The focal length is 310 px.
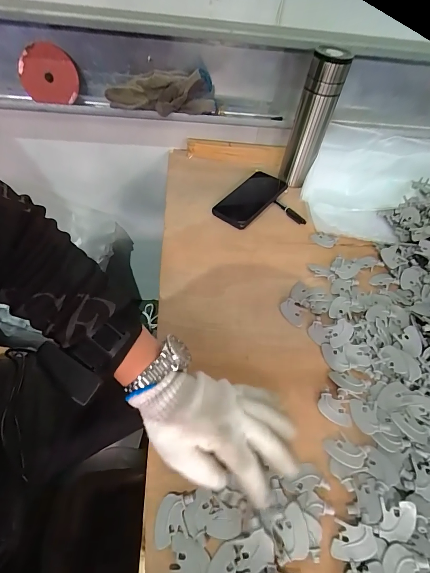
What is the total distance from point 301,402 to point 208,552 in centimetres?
18.3

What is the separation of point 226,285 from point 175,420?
0.24m

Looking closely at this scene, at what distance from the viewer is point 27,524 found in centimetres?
39.6

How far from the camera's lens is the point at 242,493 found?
1.018ft

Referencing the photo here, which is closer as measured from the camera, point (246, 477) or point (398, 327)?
point (246, 477)

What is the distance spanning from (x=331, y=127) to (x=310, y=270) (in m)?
0.32

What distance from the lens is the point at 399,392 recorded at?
390 mm

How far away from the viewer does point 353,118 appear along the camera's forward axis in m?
0.70

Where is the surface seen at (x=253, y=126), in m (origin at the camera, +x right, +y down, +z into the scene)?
(0.082, -0.342, 0.666)

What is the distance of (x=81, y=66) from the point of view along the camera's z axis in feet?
1.92

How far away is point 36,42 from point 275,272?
56.8 cm

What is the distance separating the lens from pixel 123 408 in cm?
45.3

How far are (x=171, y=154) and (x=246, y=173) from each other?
0.18 m

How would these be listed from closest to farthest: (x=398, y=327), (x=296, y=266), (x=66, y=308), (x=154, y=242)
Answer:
(x=66, y=308) < (x=398, y=327) < (x=296, y=266) < (x=154, y=242)

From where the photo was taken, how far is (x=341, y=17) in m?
0.80

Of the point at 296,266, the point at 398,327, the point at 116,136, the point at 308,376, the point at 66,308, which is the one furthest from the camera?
the point at 116,136

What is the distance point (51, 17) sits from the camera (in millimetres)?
506

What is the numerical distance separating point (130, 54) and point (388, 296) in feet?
2.04

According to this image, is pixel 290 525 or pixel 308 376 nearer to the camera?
pixel 290 525

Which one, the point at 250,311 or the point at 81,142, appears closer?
the point at 250,311

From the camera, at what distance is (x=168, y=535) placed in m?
0.29

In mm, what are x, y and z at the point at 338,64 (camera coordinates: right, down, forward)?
(206, -371, 522)

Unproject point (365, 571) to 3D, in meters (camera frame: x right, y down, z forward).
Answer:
(0.139, 0.263, 0.288)
